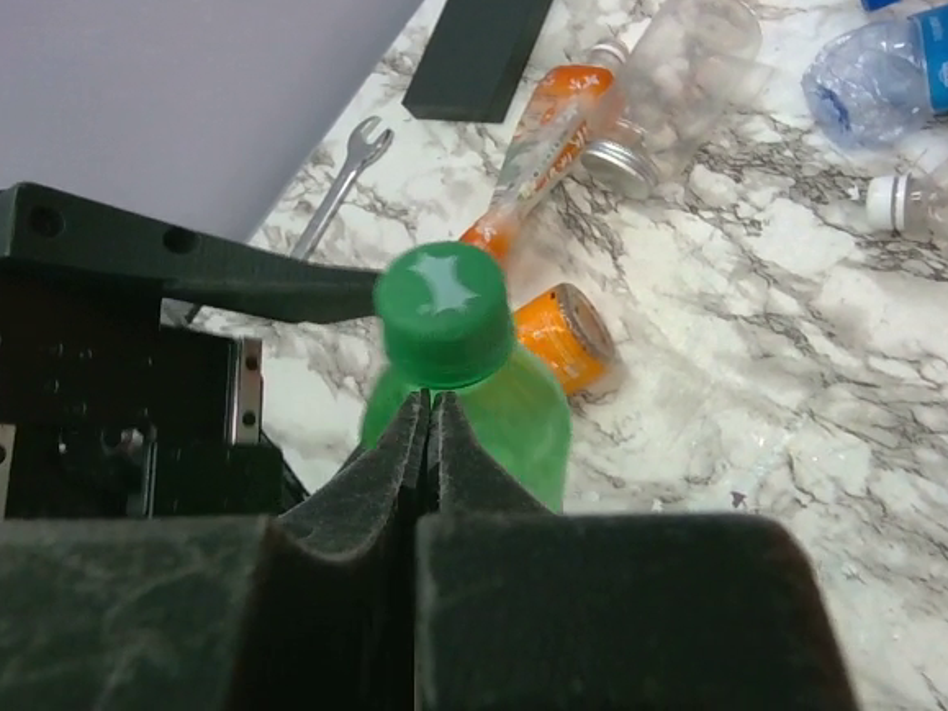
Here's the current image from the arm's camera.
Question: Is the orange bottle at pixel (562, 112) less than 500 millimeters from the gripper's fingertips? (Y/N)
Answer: Y

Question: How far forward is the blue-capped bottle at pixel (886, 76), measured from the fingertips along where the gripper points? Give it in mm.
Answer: approx. 255 millimeters

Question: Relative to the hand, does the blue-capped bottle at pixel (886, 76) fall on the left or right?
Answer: right

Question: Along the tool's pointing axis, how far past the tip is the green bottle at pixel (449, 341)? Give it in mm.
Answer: approx. 6 millimeters

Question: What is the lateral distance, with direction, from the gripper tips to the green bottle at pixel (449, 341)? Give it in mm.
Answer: 3 millimeters right

